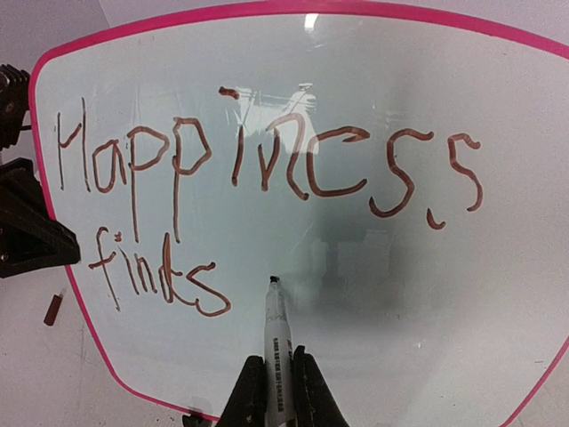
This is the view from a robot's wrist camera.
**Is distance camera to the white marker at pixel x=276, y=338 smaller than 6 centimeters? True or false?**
false

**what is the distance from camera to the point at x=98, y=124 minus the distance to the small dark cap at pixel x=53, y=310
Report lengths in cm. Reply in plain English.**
Estimated -16.7 centimeters.

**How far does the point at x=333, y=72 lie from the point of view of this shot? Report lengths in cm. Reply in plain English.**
That's 11.1 centimeters.

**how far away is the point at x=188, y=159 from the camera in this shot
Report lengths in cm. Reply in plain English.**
I'd say 13.9 centimeters.

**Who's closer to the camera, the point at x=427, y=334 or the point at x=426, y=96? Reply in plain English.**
Going with the point at x=426, y=96.

